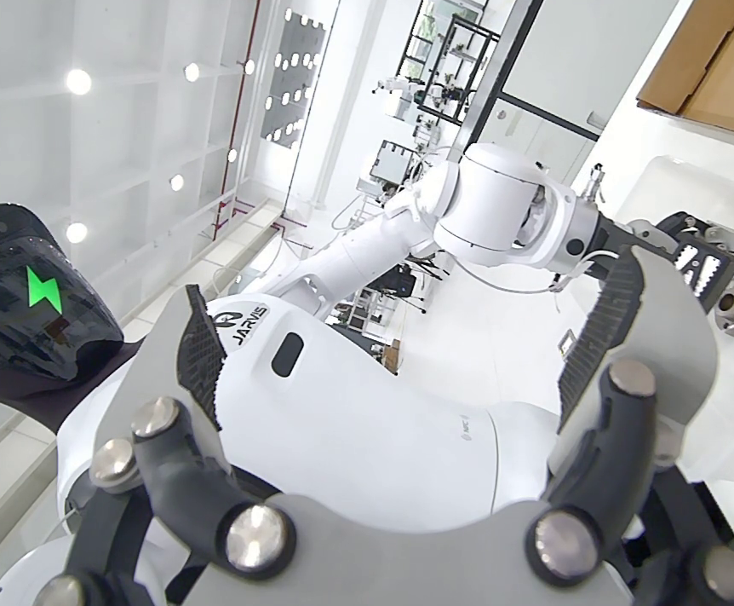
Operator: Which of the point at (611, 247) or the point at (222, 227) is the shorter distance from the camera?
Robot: The point at (611, 247).
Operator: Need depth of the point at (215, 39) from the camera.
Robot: 5.08m.
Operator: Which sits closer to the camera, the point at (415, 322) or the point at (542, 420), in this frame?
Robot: The point at (542, 420).
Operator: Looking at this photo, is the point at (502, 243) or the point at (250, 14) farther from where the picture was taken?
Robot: The point at (250, 14).
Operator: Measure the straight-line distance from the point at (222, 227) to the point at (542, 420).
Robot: 7.06m.
